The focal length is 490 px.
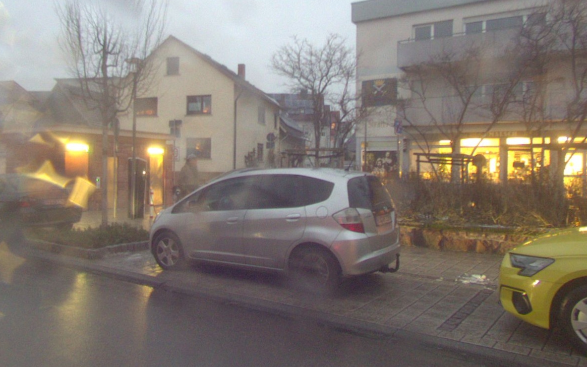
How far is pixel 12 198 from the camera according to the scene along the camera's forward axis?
31.7 feet

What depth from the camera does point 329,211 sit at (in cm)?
597

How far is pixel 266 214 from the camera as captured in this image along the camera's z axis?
20.9ft

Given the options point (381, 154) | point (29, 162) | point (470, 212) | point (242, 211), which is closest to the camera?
point (242, 211)

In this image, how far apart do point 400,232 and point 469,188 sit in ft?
19.6

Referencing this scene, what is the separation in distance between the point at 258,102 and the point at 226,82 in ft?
19.4

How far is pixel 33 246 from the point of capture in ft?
29.9

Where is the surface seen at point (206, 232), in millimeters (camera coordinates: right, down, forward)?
(-1207, 666, 6831)

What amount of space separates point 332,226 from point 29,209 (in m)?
7.08

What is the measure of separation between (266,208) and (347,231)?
1321 mm

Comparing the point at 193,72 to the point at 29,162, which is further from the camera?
the point at 193,72

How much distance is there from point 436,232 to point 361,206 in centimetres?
395

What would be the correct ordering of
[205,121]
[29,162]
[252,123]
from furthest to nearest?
[252,123] > [205,121] > [29,162]

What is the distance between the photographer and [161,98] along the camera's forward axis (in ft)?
102

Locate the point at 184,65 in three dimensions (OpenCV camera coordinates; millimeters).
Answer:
(-6936, -7352, 30766)

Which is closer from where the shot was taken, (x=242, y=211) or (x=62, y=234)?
(x=242, y=211)

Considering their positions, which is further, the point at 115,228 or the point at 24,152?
the point at 24,152

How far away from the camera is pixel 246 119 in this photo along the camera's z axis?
3258cm

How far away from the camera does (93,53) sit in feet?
30.9

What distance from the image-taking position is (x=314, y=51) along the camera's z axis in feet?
38.3

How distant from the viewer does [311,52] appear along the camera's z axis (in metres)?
12.0

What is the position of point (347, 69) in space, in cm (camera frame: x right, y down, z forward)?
(131, -274, 1237)

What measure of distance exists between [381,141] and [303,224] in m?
21.5
